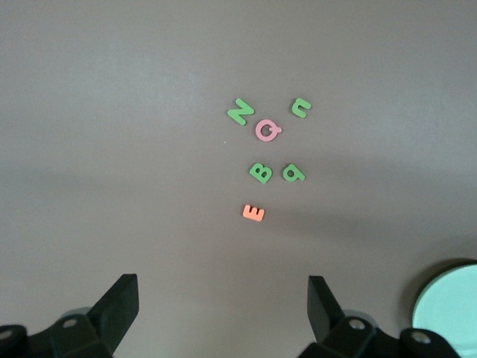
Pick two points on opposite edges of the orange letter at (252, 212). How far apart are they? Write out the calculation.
Actual size ≈ 3.6 cm
Edge pixels: (243, 210), (264, 216)
Size in the image = √((264 − 243)² + (216 − 210)²) = 22 px
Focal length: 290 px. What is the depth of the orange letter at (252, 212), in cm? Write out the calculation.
Depth = focal length × actual size / size in the image = 290 × 3.6 / 22 = 47.5 cm
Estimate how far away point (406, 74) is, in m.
0.42
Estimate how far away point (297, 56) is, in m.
0.42
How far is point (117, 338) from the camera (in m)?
0.13
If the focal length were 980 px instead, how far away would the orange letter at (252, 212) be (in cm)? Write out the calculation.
Depth = focal length × actual size / size in the image = 980 × 3.6 / 22 = 160.4 cm
